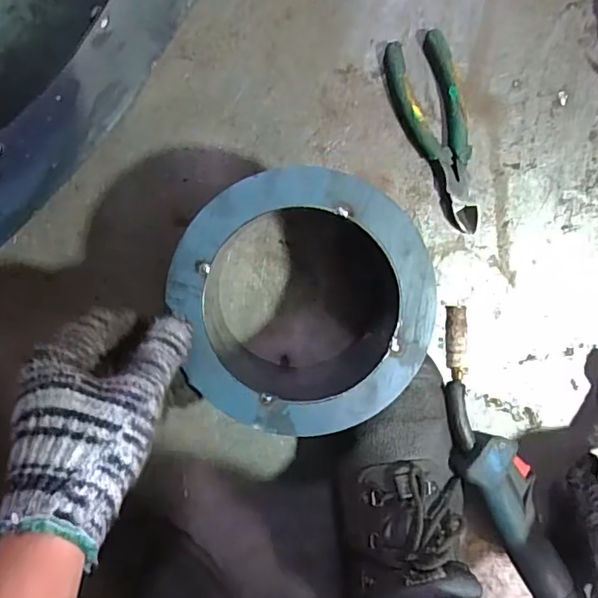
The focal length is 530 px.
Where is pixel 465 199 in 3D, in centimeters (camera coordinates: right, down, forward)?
(14.3, -8.5, 45.5)

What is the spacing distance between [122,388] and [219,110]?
26.0 centimetres

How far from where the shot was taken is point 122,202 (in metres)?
0.458

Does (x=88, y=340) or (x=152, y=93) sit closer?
(x=88, y=340)

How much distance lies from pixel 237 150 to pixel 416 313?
8.16 inches

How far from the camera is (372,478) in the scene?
41.9 centimetres

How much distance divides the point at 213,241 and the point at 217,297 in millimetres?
109

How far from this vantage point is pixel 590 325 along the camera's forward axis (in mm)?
487

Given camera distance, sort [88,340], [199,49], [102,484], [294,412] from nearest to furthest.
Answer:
[102,484] → [88,340] → [294,412] → [199,49]

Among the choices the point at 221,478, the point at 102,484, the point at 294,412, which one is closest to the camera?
the point at 102,484

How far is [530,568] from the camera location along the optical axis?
439 millimetres

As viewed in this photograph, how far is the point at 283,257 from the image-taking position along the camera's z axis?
0.466 metres

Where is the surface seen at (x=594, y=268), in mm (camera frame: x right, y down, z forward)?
(269, -27, 483)

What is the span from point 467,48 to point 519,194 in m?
0.132

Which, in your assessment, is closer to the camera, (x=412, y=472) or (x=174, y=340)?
(x=174, y=340)

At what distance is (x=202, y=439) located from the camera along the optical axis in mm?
479

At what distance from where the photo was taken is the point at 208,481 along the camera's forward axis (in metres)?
0.488

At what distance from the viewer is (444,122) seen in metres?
0.457

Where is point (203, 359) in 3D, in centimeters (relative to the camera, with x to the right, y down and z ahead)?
(-6.6, 4.2, 37.0)

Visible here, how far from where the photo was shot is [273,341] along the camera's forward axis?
1.556 ft

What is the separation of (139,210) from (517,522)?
409 mm

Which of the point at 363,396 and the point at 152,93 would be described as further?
the point at 152,93

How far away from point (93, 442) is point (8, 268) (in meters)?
0.244
